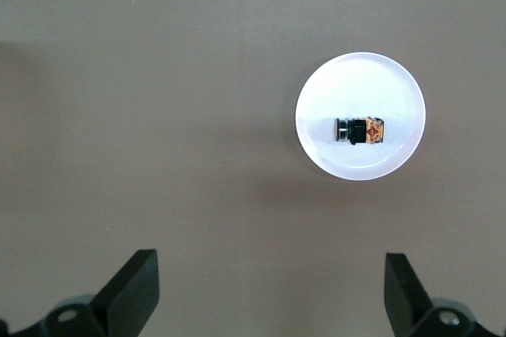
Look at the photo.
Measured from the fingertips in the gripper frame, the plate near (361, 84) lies 4.0 in right, 2.6 in up and 15.9 in forward.
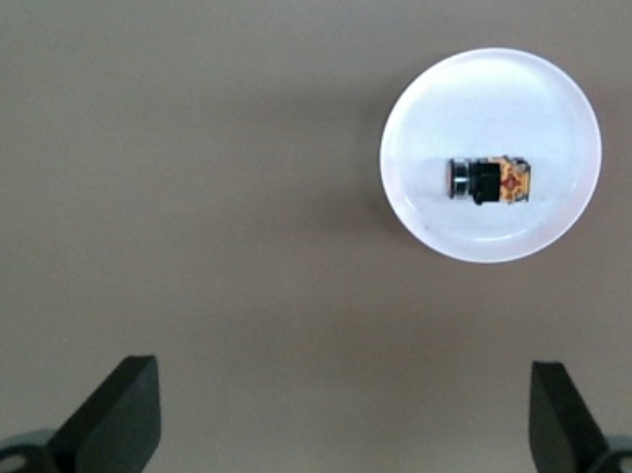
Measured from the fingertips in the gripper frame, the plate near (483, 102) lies 3.6 in right, 2.1 in up and 14.9 in forward.
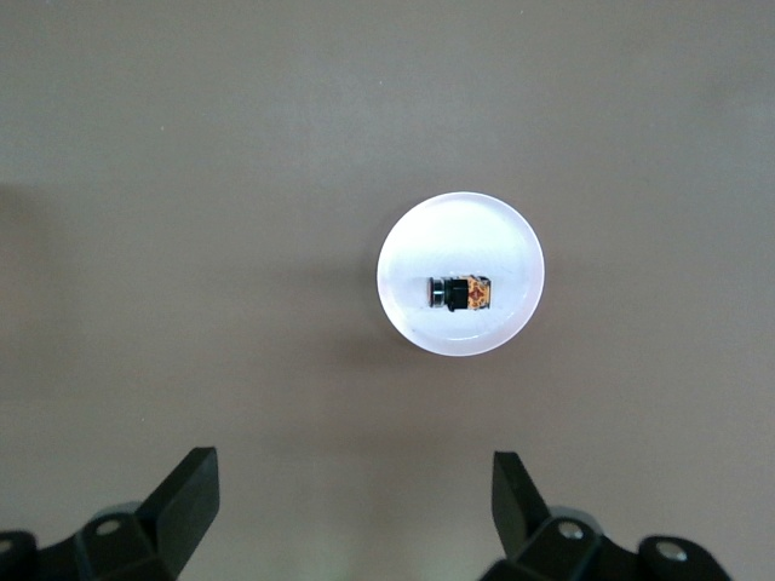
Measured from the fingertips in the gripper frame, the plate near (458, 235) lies 3.5 in right, 3.2 in up and 14.6 in forward.
